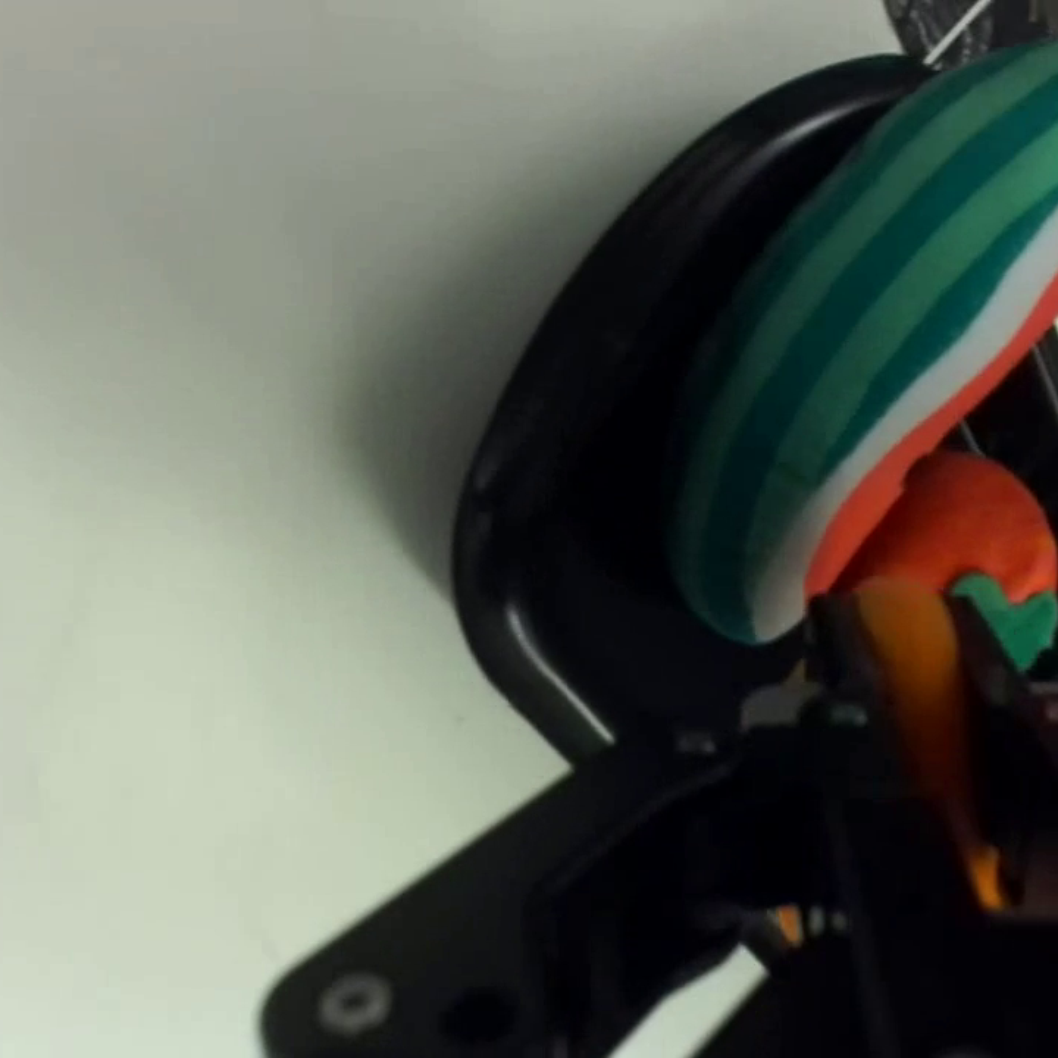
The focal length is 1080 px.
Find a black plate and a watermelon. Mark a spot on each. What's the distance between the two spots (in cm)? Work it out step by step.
Black plate: pixel (613, 581), depth ≈ 21.7 cm
Watermelon: pixel (904, 337), depth ≈ 17.2 cm
Offset across the image ≈ 6.4 cm
Depth offset = 21.7 − 17.2 = 4.5 cm
Straight-line distance = √(offset across the image² + depth offset²) = √(6.4² + 4.5²) = 7.8 cm
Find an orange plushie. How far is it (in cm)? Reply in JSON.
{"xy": [925, 692], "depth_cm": 14.5}
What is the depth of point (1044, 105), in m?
0.173
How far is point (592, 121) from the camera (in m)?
0.202
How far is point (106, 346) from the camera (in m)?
0.158
